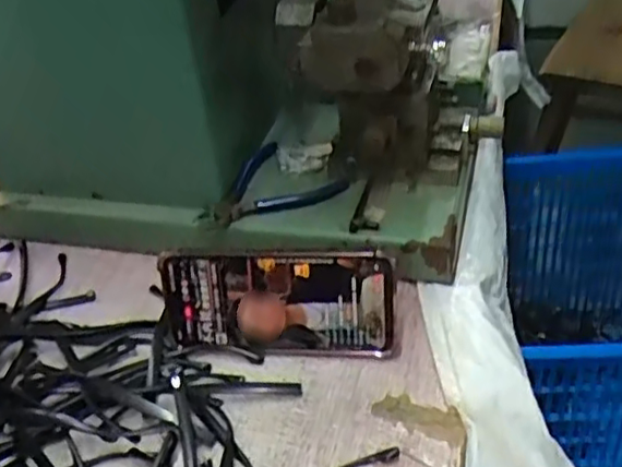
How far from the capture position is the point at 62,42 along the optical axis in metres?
0.557

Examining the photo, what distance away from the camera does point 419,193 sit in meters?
0.586

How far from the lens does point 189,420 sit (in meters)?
0.466

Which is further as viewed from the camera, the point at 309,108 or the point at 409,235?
the point at 309,108

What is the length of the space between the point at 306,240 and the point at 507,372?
186 mm

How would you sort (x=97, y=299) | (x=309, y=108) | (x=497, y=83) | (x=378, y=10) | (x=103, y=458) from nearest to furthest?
(x=103, y=458)
(x=378, y=10)
(x=97, y=299)
(x=309, y=108)
(x=497, y=83)

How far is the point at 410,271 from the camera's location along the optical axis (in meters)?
0.556

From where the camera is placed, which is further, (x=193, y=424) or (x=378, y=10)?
(x=378, y=10)

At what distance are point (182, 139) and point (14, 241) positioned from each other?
0.209 m

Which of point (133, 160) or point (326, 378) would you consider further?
point (133, 160)

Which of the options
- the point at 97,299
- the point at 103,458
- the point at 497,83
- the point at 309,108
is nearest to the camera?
the point at 103,458

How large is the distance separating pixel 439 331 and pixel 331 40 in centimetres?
22.3

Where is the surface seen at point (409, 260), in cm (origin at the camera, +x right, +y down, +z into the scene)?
(7.6, 2.1, 55.0)

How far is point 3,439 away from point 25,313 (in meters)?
0.146

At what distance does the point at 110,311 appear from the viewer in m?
0.573

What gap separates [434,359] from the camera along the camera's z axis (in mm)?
497

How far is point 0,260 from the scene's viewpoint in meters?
0.639

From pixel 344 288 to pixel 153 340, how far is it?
0.502 feet

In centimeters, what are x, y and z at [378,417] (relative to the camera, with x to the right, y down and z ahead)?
(4.4, 12.1, 46.8)

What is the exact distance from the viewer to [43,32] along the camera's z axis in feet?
1.836

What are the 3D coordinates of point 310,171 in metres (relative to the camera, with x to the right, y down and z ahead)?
(0.000, -0.054, 0.626)

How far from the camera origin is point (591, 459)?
3.633 ft

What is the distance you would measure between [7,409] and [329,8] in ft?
1.162
